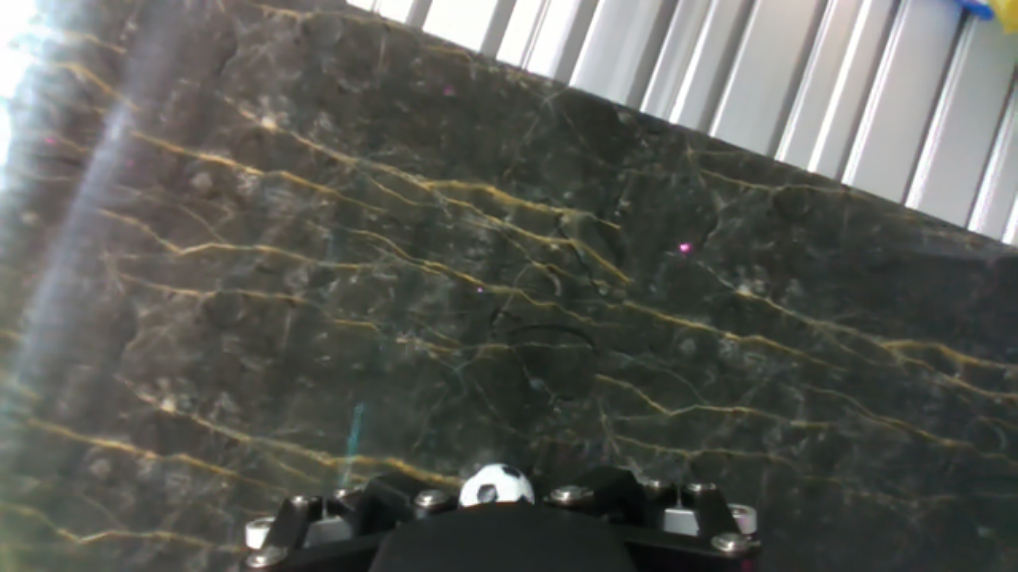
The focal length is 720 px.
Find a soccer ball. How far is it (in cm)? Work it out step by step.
Position in the image: (497, 485)
Edges: (464, 486), (529, 482)
Span in the image = √((529 − 464)² + (486 − 482)²) = 65 px
Physical span ≈ 3.1 cm
Distance from the camera = focal length × physical span ÷ span in the image = 720 × 3.1 ÷ 65 = 34.3 cm
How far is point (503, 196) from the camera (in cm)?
36.9
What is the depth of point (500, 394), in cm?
36.7
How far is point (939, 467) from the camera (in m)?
0.390
